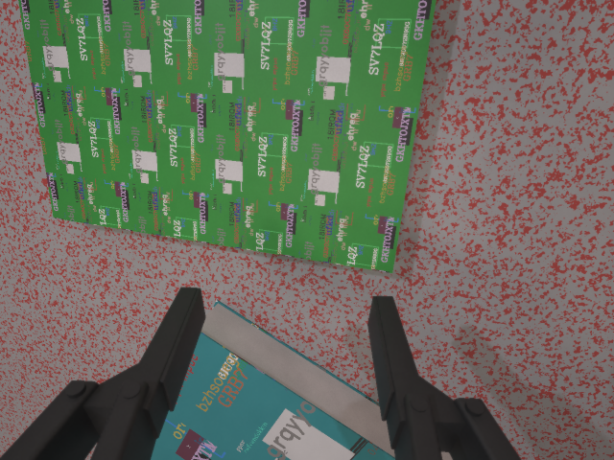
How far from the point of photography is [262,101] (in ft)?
0.606

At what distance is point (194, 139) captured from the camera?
7.89 inches

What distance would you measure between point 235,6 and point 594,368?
10.85 inches

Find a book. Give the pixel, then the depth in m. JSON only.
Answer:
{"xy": [232, 119], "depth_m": 0.192}

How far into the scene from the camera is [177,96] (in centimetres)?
19.5

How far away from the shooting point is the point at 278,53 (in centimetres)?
17.6

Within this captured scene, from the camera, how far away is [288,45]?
0.571 feet

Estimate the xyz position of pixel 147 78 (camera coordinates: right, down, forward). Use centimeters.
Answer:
(-8.8, -8.4, 19.6)

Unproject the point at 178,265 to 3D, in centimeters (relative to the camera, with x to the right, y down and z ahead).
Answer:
(-9.1, 2.6, 25.2)

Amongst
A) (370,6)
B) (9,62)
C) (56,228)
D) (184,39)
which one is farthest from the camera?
(56,228)

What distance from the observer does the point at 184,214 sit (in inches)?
8.50

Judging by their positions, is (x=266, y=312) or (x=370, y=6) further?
(x=266, y=312)

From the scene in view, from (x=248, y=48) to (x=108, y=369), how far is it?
0.917 feet

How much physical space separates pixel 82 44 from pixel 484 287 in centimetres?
26.6

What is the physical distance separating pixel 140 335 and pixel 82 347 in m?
0.063

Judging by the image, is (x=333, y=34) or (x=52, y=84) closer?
(x=333, y=34)

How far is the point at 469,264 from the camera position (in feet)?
0.665

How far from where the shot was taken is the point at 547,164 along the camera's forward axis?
17.9cm
